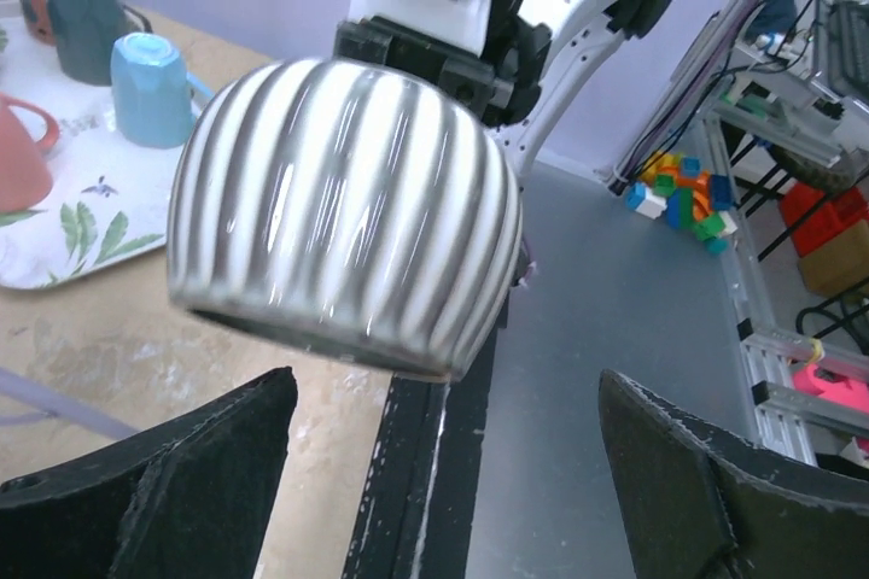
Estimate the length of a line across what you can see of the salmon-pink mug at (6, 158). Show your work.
Physical size ≈ 11.3 cm
Opposite edges: (6, 95), (6, 211)
Size in pixels = 211 − 95 = 116 px
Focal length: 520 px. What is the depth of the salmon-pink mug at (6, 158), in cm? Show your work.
Distance from the camera = focal length × physical size ÷ size in pixels = 520 × 11.3 ÷ 116 = 50.7 cm
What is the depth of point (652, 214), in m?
0.908
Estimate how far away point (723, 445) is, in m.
0.088
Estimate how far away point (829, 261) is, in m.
2.426
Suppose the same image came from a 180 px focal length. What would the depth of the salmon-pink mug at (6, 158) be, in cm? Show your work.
Distance from the camera = focal length × physical size ÷ size in pixels = 180 × 11.3 ÷ 116 = 17.5 cm
